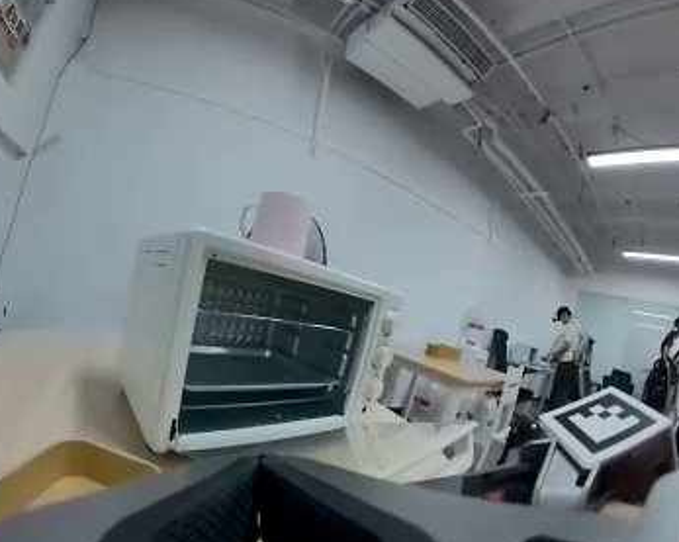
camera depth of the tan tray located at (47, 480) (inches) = 5
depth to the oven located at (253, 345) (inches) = 24
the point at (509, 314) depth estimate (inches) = 158
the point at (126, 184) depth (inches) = 56
